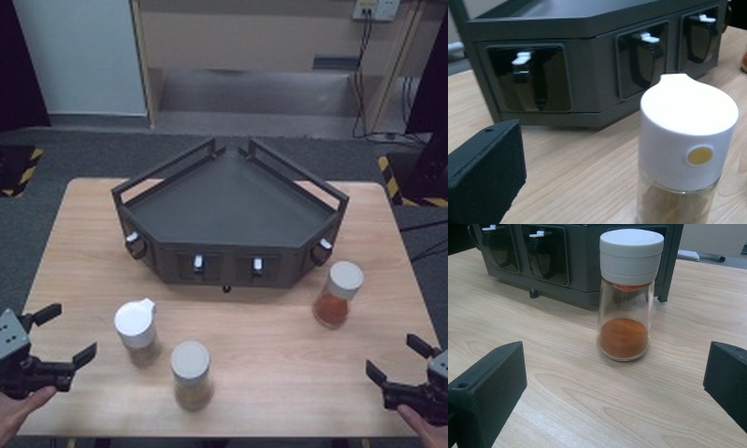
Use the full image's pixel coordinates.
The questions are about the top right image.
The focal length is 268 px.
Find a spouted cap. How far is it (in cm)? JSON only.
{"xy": [683, 163], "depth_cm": 17.4}
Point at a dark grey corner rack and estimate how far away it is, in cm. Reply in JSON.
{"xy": [603, 21], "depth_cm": 28.8}
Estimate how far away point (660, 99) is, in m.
0.185
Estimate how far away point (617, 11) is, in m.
0.293
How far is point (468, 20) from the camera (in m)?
0.282
